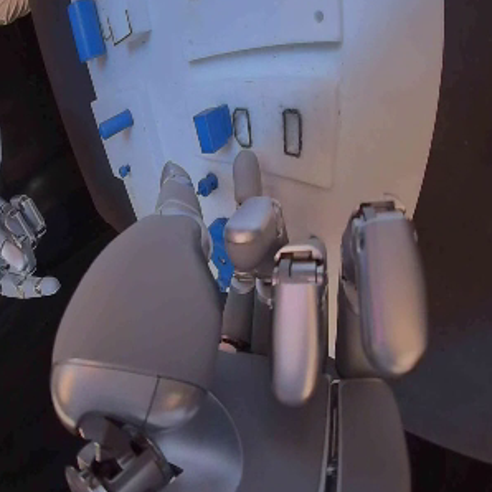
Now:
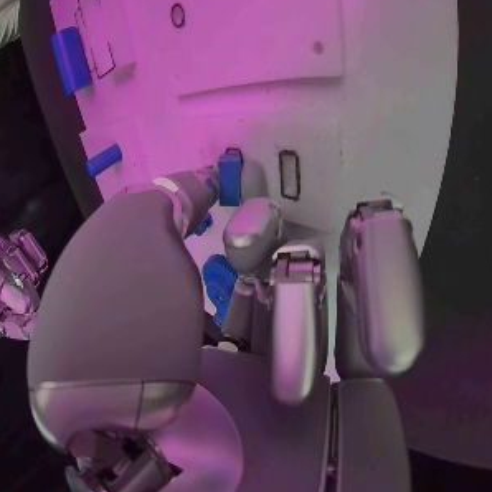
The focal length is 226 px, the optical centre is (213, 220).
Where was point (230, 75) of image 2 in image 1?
[240, 40]
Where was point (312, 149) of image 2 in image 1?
[313, 107]
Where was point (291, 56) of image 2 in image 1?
[295, 24]
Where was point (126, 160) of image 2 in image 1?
[136, 125]
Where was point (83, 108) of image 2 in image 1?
[95, 77]
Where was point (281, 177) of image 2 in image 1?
[284, 135]
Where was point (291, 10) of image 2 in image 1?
out of view
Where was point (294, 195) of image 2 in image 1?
[296, 152]
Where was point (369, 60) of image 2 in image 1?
[364, 29]
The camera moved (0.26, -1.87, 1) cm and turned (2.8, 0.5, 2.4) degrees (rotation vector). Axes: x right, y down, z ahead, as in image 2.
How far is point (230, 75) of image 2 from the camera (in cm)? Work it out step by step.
Same point in image 1: (240, 40)
Lens distortion: too large to triangulate
Depth by eye ≈ 11.5 cm
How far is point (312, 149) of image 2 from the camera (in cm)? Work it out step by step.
Same point in image 1: (313, 107)
Lens distortion: too large to triangulate
Depth by eye ≈ 11.0 cm
